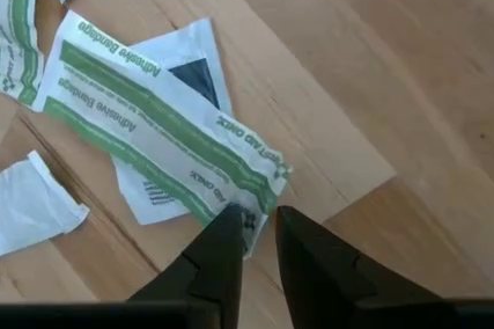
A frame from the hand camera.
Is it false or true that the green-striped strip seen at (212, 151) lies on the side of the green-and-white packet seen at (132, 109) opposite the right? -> False.
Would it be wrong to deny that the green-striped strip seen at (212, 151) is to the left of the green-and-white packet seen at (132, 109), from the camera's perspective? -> No.
